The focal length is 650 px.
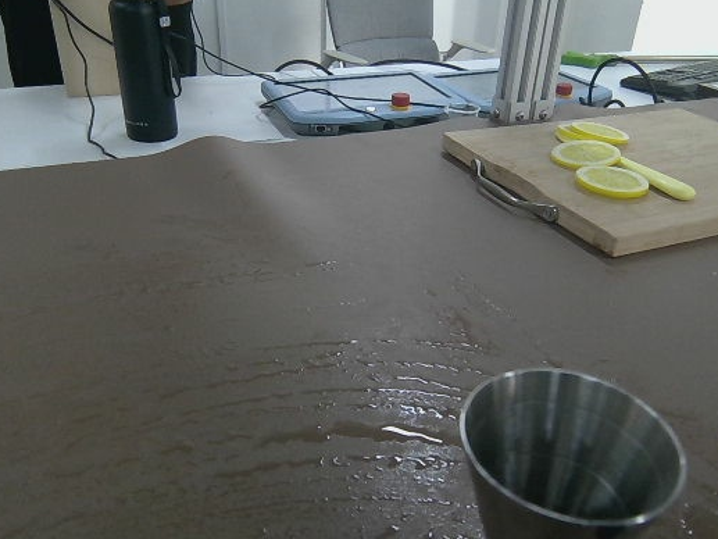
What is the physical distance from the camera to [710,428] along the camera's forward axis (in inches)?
12.12

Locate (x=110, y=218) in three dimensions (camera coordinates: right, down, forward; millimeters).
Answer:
(-181, -37, 479)

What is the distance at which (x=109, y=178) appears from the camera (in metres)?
0.544

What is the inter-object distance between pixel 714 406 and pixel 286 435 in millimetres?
216

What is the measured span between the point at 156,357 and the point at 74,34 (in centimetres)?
89.2

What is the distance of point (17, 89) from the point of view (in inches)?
44.31

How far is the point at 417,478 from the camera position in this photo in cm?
27.6

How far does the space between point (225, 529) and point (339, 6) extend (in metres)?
2.118

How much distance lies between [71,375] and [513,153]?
41.4 centimetres

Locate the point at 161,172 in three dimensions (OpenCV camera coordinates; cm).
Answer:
(-16.7, -8.2, 55.7)

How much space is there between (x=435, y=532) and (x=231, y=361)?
0.468ft

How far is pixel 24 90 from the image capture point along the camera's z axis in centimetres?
112.0

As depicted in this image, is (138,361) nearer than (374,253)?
Yes

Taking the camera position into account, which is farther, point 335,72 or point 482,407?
point 335,72

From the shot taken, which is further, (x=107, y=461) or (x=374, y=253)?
(x=374, y=253)

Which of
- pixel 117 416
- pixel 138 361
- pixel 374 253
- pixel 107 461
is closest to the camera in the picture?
pixel 107 461

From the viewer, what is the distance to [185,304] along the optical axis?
385 millimetres

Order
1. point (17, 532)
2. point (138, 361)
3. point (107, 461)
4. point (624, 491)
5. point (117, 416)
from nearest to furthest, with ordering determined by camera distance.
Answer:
point (624, 491)
point (17, 532)
point (107, 461)
point (117, 416)
point (138, 361)

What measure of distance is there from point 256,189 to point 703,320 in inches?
13.54

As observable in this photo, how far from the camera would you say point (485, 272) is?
0.430 m

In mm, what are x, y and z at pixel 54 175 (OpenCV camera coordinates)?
(-252, -78, 546)

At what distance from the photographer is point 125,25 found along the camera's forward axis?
85.1 cm

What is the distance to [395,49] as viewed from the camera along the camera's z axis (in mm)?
2274
